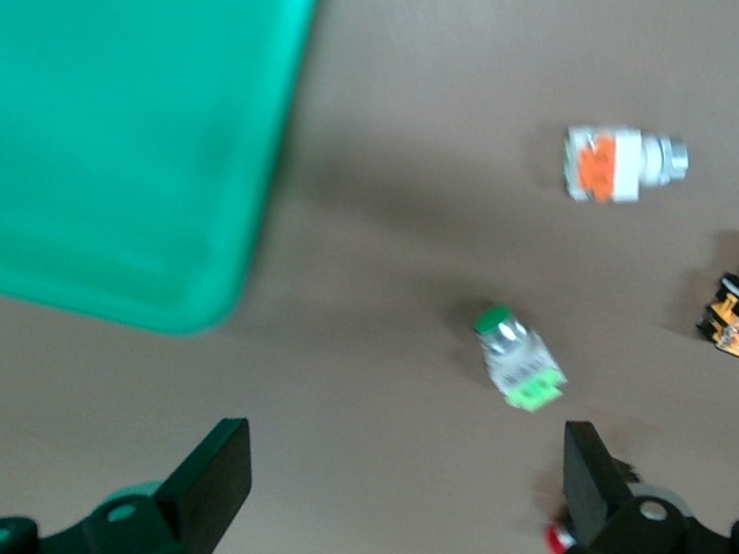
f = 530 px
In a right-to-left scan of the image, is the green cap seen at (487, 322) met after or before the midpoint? Before.
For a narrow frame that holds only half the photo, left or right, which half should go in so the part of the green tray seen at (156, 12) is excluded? Right.
